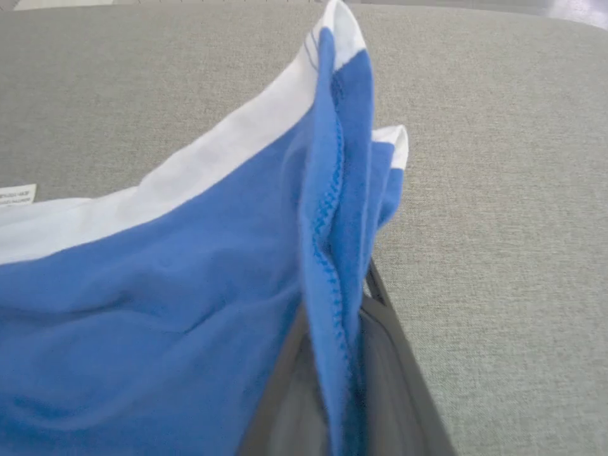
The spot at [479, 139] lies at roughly 8 inches from the camera.
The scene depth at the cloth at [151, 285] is 6 inches.
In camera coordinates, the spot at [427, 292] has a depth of 6 inches.
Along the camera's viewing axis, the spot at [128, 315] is 6 inches out.
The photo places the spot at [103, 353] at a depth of 5 inches.
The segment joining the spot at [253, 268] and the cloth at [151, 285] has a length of 2 inches.
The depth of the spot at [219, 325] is 5 inches.
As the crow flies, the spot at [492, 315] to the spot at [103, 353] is 7 inches.
